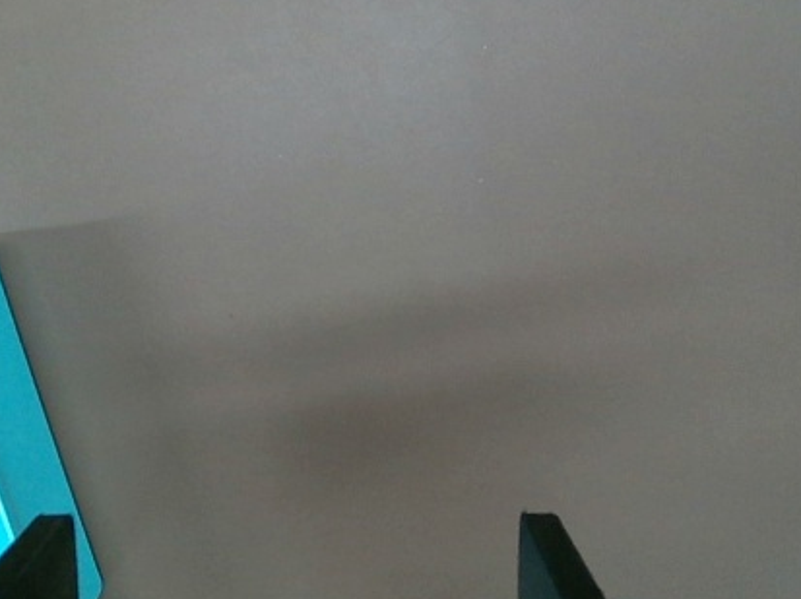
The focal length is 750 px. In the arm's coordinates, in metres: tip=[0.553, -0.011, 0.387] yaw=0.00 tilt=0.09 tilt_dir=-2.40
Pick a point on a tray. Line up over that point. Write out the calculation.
Tray: pixel (10, 373)
Going straight down, the gripper lands at: (368, 247)
Offset right in the image ≈ -0.259 m
Offset up in the image ≈ -0.082 m
Image right, in the arm's axes = (cos(yaw), sin(yaw)) = (cos(0.00), sin(0.00)) = (1.000, 0.000)
Image up, in the arm's axes = (-sin(yaw), cos(yaw)) = (0.000, 1.000)
Move = offset right × image right + offset up × image up = -0.259 × (1.000, 0.000) + (-0.082) × (0.000, 1.000) = (-0.259, -0.082) m
Target = tip + move = (0.553, -0.011) + (-0.259, -0.082) = (0.294, -0.093) m
Distance to move = √((-0.259)² + (-0.082)²) = 0.272 m
Lined up before moving (within 0.02 m)? 0.272 ≥ 0.02, so no
